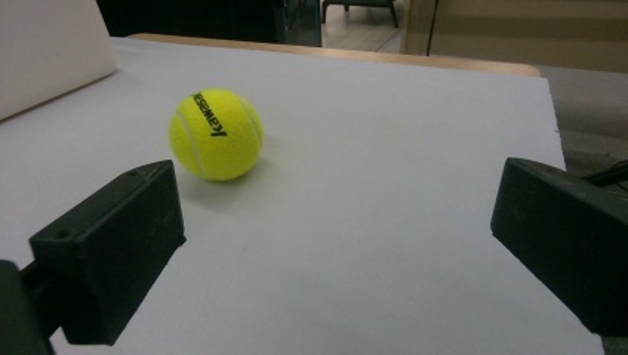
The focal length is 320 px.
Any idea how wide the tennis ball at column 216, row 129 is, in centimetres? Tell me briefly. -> I'd put it at 6 centimeters.
